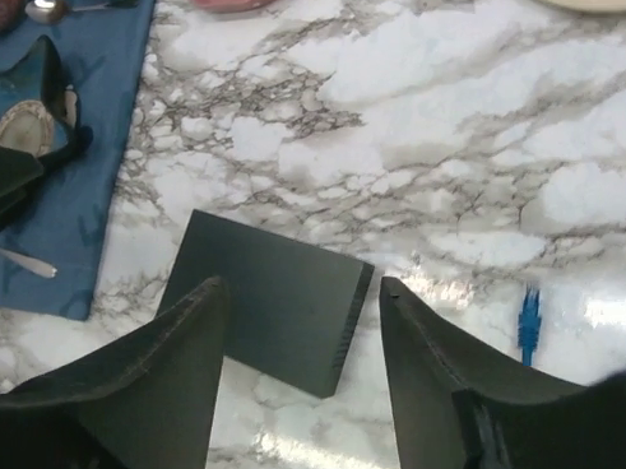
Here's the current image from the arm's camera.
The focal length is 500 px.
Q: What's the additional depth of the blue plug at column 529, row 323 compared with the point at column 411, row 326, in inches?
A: Roughly 7.4 in
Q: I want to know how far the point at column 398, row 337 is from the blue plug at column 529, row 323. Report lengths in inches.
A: Roughly 8.2 in
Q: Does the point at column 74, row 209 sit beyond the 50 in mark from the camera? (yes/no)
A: No
